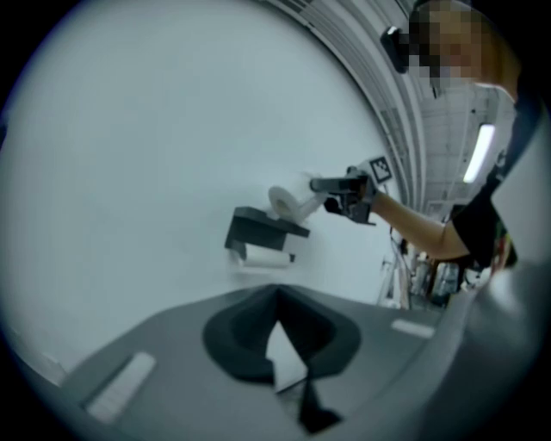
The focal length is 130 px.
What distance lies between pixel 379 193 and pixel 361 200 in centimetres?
5.9

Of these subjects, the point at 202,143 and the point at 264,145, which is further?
the point at 264,145

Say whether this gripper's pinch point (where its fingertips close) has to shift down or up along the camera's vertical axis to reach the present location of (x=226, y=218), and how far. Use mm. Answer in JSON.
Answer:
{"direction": "up", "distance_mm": 58}

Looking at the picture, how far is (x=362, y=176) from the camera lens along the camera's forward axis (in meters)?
0.236

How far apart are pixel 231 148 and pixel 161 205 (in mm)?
199

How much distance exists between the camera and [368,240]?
33.66 inches

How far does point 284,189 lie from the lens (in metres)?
0.245

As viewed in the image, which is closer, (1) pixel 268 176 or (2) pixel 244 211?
(2) pixel 244 211

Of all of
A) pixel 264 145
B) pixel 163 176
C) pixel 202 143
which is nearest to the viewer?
pixel 163 176

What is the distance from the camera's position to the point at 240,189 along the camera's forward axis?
29.9 centimetres

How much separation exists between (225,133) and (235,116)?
0.204 feet

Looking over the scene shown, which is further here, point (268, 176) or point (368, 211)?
point (268, 176)

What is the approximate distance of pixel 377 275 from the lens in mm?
1177

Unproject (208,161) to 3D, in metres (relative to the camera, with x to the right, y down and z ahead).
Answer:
(-0.149, -0.129, 0.253)

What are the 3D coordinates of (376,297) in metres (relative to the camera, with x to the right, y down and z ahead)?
(1.399, 1.085, 1.391)

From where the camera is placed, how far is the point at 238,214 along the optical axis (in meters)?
0.256

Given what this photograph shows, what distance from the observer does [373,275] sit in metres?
1.050

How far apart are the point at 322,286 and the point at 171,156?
67.7cm

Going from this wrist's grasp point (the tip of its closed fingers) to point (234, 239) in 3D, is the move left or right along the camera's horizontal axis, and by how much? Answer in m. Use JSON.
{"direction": "left", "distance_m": 0.105}

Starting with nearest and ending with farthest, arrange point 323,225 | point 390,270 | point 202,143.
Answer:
1. point 202,143
2. point 323,225
3. point 390,270

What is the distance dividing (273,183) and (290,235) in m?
0.164

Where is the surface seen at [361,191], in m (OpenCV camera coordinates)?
(0.181, -0.061, 0.246)

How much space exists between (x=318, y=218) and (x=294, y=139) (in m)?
0.290

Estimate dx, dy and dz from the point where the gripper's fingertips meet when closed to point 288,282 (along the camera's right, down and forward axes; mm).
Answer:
(33, 152, 294)

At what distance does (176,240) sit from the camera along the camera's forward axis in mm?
224

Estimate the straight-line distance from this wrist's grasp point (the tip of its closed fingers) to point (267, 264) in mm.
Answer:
134

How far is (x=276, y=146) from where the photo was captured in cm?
35.3
